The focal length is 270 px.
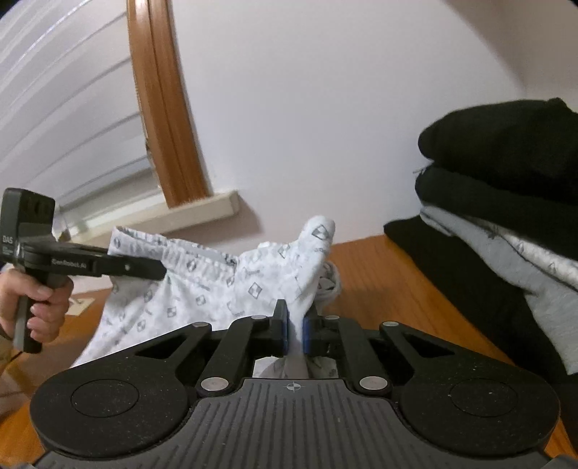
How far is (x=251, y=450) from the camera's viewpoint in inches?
1.46

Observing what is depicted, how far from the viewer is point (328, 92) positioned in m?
0.331

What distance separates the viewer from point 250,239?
0.407m

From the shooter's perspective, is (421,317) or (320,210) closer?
(421,317)

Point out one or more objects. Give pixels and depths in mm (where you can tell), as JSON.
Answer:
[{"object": "white patterned garment", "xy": [202, 289]}, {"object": "pale sill", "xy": [202, 213], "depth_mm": 354}, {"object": "wooden tabletop", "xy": [397, 289], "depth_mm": 271}, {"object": "white wall", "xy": [324, 108], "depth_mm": 340}]

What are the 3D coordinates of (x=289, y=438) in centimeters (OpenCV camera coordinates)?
(-0.1, 3.7, 4.0)

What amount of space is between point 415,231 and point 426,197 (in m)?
0.053

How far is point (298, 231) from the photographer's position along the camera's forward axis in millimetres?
403

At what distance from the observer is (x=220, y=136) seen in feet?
1.147

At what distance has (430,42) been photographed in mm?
294

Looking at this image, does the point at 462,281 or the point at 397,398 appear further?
the point at 462,281

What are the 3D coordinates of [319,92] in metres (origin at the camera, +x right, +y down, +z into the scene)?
(0.034, -0.199, 0.331)

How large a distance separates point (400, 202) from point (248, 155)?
23.3 cm

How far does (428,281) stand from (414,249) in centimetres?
6.4

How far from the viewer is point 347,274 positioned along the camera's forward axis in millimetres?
322

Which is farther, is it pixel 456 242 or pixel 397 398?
pixel 456 242

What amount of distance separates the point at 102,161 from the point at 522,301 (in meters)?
0.656

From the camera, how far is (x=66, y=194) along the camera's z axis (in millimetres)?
432
